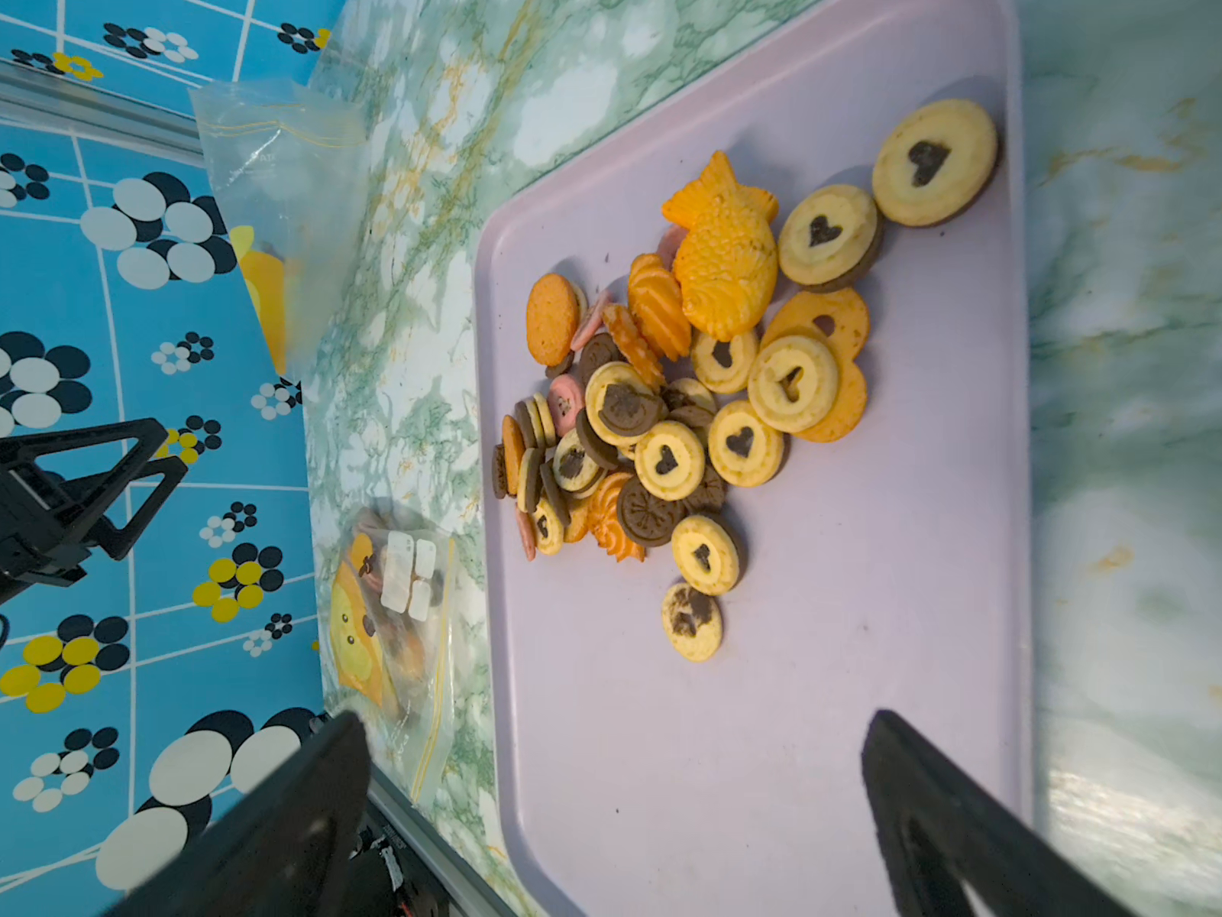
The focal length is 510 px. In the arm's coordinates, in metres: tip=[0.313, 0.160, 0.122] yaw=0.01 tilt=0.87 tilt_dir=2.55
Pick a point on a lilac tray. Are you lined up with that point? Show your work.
Lilac tray: pixel (682, 797)
Where the gripper would land, going straight down: (835, 604)
Gap right in the picture ≈ -0.065 m
Gap up in the picture ≈ -0.095 m
Picture right, in the arm's axes = (cos(yaw), sin(yaw)) = (cos(0.01), sin(0.01)) = (1.000, 0.010)
Picture up, in the arm's axes = (-sin(yaw), cos(yaw)) = (-0.010, 1.000)
Move = gap right × picture right + gap up × picture up = -0.065 × (1.000, 0.010) + (-0.095) × (-0.010, 1.000) = (-0.064, -0.096) m
New position = tip + move = (0.313, 0.160) + (-0.064, -0.096) = (0.249, 0.064) m
Distance to move = √((-0.064)² + (-0.096)²) = 0.115 m
Lined up (within 0.02 m)? 0.115 ≥ 0.02, so no
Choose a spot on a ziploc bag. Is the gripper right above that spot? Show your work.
Ziploc bag: pixel (392, 597)
Where the gripper would land, going straight down: (835, 604)
Gap right in the picture ≈ -0.332 m
Gap up in the picture ≈ -0.065 m
Picture right, in the arm's axes = (cos(yaw), sin(yaw)) = (cos(0.01), sin(0.01)) = (1.000, 0.010)
Picture up, in the arm's axes = (-sin(yaw), cos(yaw)) = (-0.010, 1.000)
Move = gap right × picture right + gap up × picture up = -0.332 × (1.000, 0.010) + (-0.065) × (-0.010, 1.000) = (-0.331, -0.068) m
New position = tip + move = (0.313, 0.160) + (-0.331, -0.068) = (-0.018, 0.092) m
Distance to move = √((-0.331)² + (-0.068)²) = 0.338 m
Lined up (within 0.02 m)? 0.338 ≥ 0.02, so no
